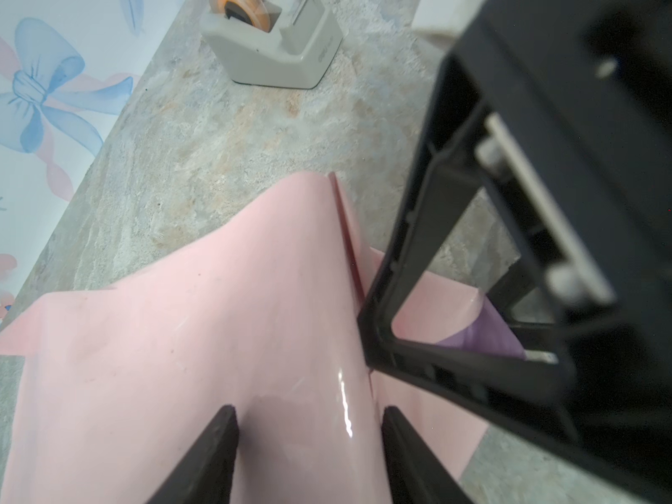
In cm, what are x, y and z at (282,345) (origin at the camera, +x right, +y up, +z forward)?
(-1.9, -3.1, 9.8)

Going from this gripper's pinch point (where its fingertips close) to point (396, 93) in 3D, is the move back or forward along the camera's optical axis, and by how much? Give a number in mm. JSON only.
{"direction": "forward", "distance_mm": 105}

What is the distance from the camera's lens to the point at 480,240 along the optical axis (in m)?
0.146

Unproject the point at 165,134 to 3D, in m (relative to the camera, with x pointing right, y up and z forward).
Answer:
(-0.193, 0.124, 0.305)

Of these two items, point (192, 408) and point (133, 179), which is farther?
point (133, 179)

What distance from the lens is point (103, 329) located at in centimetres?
14.6

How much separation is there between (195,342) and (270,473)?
0.207 feet

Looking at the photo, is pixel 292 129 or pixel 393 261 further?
pixel 292 129

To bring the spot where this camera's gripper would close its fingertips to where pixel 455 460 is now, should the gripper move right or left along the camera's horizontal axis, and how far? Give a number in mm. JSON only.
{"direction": "right", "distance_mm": 58}

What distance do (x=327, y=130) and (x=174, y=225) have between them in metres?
0.163

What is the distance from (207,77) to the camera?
303mm

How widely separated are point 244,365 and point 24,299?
42.9cm

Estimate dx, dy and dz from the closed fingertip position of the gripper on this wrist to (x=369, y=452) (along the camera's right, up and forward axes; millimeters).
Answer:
(17, 1, -18)

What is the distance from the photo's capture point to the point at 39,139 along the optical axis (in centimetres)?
33.3

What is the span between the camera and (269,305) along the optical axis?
0.106m

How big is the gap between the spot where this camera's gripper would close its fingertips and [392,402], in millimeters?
43

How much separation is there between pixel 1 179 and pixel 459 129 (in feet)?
1.684

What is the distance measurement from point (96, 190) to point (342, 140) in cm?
33.1

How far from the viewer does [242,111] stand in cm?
26.2

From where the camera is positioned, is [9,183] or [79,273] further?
[9,183]

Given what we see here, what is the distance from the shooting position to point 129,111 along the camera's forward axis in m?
0.353

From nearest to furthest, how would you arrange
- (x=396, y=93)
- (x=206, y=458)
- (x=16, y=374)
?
(x=206, y=458) → (x=396, y=93) → (x=16, y=374)

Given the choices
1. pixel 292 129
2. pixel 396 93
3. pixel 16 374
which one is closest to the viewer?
pixel 396 93

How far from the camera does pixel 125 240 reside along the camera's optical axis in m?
0.277

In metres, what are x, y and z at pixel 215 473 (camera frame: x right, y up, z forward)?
(-0.031, -0.054, 0.070)

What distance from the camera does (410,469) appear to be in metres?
0.069

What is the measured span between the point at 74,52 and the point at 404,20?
16.02 inches
